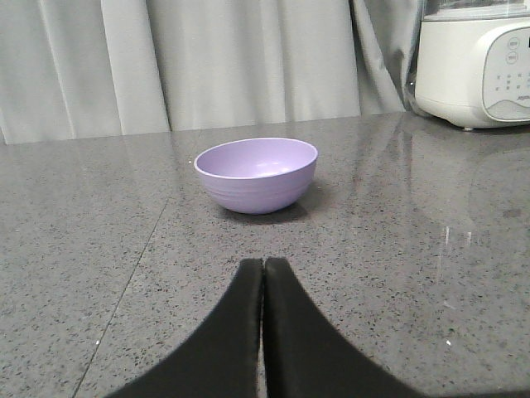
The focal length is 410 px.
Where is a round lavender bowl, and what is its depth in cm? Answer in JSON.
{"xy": [247, 169], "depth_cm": 50.2}
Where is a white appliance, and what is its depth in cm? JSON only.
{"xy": [474, 50], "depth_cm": 59.6}
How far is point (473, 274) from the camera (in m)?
0.319
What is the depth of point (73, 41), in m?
0.759
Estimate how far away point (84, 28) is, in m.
0.757
